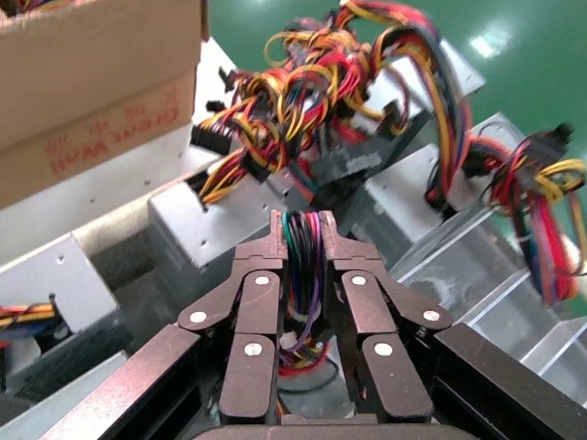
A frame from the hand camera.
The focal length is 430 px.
The surface at [504, 20] and the surface at [452, 117]: which is further from the camera?
Answer:
the surface at [504, 20]
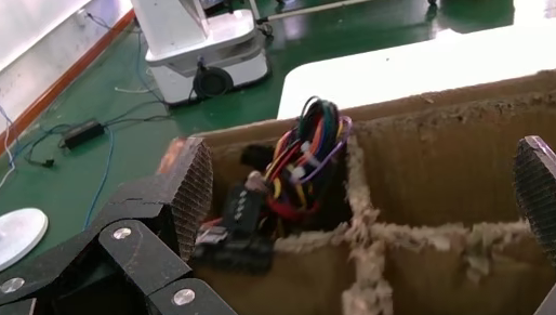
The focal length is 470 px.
The surface at [527, 18] and the surface at [370, 20]: which is further from the camera?
Answer:
the surface at [370, 20]
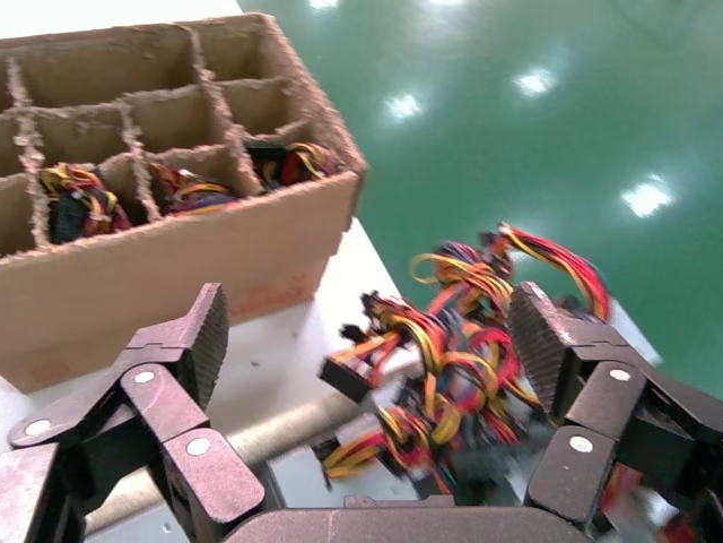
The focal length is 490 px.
The surface at [18, 224] and the surface at [301, 169]: which is further from the camera?
Answer:
the surface at [301, 169]
